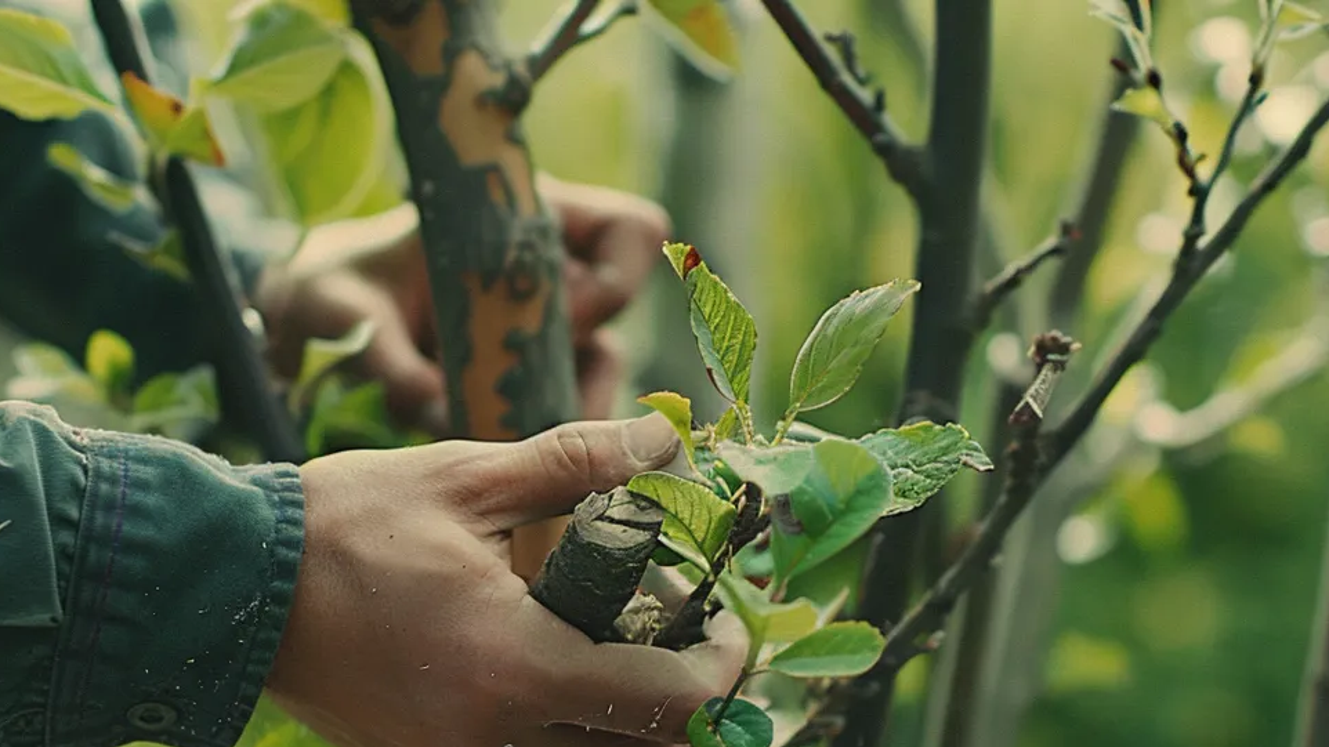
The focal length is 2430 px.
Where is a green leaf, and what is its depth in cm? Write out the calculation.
Location: (329, 144)
Opposite edges: (293, 218), (368, 62)
Apparent span = √((368 − 293)² + (218 − 62)²) = 173 px
Physical span ≈ 7.0 cm
Distance = focal length × physical span / apparent span = 2430 × 7.0 / 173 = 98.3 cm
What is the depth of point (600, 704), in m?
0.79
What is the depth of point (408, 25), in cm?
90.6
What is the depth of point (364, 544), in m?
0.81
